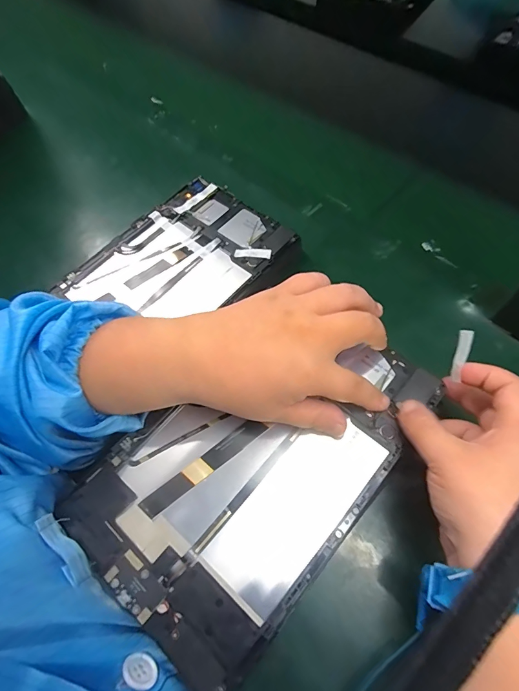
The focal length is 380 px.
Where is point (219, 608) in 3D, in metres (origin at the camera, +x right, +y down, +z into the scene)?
(-0.022, 0.149, 0.205)

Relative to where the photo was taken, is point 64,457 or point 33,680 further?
point 64,457

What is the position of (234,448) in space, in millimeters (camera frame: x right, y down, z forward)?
(-17, 70, 251)

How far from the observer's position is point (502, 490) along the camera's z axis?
17.9 centimetres

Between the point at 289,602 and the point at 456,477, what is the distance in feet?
0.380

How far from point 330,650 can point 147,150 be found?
568 mm

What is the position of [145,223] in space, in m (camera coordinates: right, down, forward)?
(-0.117, -0.125, 0.397)

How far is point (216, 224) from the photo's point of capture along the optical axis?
39.2 centimetres

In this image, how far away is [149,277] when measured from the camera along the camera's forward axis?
0.368 metres

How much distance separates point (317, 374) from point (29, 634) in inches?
7.11

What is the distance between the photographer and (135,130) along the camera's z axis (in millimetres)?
506

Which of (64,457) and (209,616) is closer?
(209,616)

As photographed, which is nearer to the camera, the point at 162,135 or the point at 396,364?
the point at 396,364

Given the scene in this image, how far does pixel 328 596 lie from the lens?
0.817 feet

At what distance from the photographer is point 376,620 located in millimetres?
240

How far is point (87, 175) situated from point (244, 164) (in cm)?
22.0

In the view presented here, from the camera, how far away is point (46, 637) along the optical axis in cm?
16.3

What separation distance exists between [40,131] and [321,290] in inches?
20.08

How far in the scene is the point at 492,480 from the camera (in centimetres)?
18.3

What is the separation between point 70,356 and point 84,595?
132mm

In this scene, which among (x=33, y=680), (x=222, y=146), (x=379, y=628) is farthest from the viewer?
(x=222, y=146)

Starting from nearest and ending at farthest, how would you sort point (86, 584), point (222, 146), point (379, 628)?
point (86, 584) < point (379, 628) < point (222, 146)

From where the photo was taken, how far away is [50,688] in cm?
15.5
